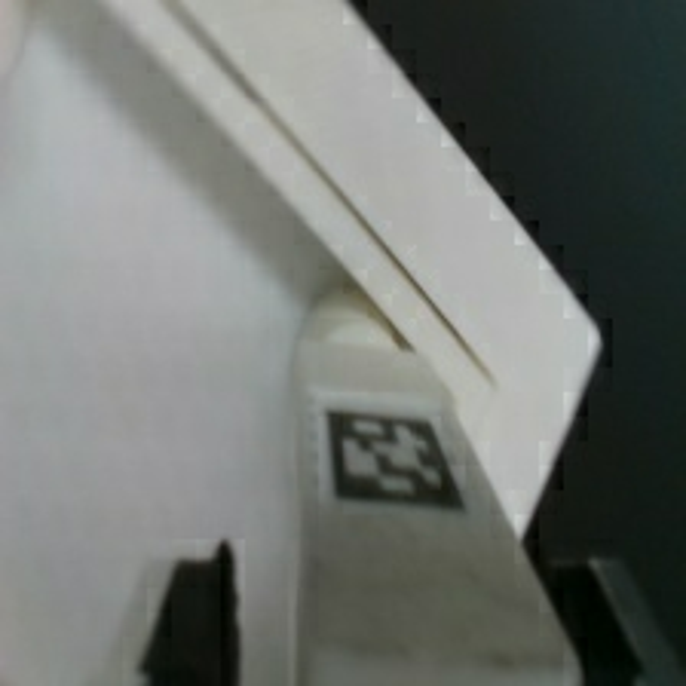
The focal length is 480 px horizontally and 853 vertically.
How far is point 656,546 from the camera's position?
0.166 meters

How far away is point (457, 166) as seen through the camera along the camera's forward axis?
0.374ft

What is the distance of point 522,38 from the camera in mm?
139

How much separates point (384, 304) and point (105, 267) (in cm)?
7.8

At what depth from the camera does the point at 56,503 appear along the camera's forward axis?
14.2 cm

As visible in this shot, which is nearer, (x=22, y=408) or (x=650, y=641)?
(x=650, y=641)

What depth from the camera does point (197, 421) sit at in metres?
0.143

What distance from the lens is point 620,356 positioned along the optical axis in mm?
155

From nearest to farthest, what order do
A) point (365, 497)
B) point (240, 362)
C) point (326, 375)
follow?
point (365, 497), point (326, 375), point (240, 362)

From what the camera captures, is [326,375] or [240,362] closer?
[326,375]

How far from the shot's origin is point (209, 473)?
14.6 cm

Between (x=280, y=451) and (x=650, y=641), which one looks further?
(x=280, y=451)

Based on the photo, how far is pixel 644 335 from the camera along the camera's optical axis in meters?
0.155

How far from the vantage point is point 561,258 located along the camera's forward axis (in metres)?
0.148

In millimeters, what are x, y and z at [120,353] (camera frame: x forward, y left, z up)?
(138, 65, -3)

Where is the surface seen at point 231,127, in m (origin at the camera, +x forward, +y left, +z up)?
(0.108, 0.026, 0.026)

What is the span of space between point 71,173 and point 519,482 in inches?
5.02

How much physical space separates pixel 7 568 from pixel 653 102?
0.682 ft

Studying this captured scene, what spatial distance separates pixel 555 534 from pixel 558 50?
0.087m

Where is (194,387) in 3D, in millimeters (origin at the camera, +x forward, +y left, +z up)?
(141, 45, -8)

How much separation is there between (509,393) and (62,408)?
0.406 ft

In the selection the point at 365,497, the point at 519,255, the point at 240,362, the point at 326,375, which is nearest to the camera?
the point at 365,497

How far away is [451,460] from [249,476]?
3.28 inches
